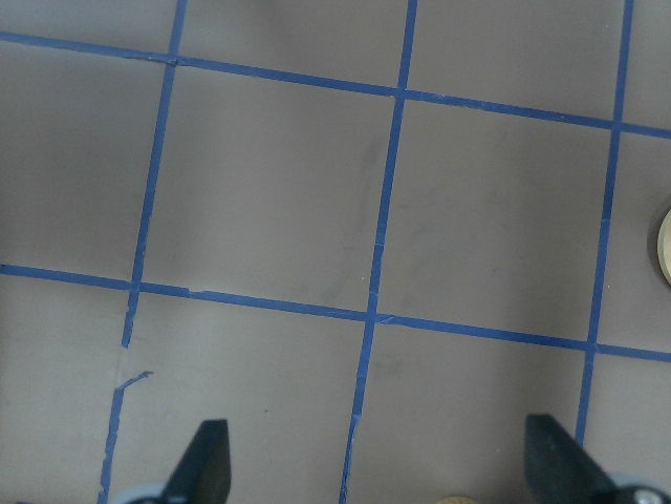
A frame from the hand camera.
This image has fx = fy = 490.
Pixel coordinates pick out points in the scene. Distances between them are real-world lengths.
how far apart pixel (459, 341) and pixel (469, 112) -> It comes to 241 mm.
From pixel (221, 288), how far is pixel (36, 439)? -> About 241 mm, straight-line.
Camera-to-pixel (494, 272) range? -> It's roughly 512 mm from the lens.
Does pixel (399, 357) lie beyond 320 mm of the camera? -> yep
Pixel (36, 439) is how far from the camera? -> Roughly 491 mm.
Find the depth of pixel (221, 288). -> Depth: 502 mm.
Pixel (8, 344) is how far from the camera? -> Somewhere near 493 mm.
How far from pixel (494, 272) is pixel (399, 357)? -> roughly 133 mm
